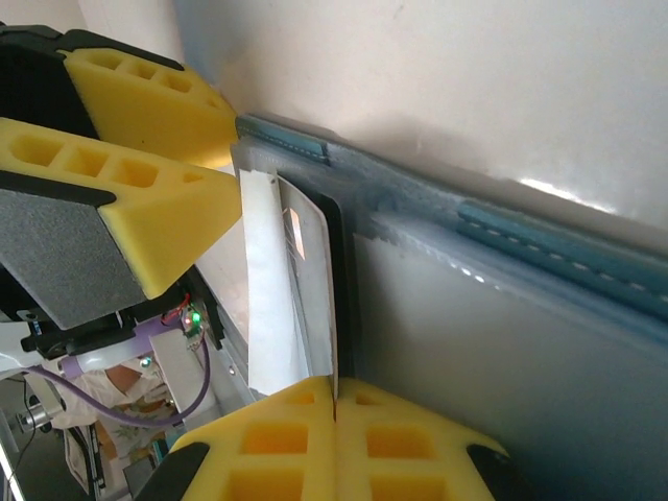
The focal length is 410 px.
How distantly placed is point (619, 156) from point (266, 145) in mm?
97

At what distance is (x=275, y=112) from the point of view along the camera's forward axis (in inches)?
4.66

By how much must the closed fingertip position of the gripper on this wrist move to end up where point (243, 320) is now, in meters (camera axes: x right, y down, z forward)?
(-0.060, 0.013, 0.178)

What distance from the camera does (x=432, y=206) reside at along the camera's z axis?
6.9 centimetres

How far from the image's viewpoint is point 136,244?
0.345 ft

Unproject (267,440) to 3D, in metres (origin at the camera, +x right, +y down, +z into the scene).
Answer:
(-0.011, 0.033, 0.071)

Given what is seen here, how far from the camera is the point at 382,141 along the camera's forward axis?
0.08 metres

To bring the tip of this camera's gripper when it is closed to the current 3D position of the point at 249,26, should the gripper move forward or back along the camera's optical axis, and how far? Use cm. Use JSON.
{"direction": "forward", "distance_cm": 1.9}

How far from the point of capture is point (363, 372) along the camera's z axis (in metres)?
0.10

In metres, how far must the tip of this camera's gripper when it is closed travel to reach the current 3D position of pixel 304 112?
0.07

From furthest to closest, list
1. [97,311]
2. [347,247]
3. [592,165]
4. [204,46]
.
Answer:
1. [204,46]
2. [97,311]
3. [347,247]
4. [592,165]

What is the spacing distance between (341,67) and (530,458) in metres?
0.08

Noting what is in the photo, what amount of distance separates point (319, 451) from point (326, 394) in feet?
0.06

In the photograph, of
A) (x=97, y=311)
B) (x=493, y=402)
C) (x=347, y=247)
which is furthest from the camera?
(x=97, y=311)

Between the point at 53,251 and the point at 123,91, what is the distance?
0.07 m

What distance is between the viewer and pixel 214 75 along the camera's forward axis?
6.00 inches

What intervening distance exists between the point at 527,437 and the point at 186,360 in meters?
0.81

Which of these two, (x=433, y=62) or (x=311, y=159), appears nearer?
(x=433, y=62)

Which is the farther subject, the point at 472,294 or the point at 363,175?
the point at 363,175

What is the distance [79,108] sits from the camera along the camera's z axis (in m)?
0.14

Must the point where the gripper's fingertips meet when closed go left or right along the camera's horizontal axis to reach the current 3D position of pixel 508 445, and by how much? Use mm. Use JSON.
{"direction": "right", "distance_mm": 29}

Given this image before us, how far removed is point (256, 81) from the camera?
0.400 feet

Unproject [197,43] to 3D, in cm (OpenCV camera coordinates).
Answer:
(-5.1, -7.9, 15.6)

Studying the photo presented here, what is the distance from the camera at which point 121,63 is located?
0.473 ft

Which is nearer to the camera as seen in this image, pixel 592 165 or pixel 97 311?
pixel 592 165

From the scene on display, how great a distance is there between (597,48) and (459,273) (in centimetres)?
3.4

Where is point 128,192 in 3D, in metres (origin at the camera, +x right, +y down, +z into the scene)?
(-0.051, -0.015, 0.103)
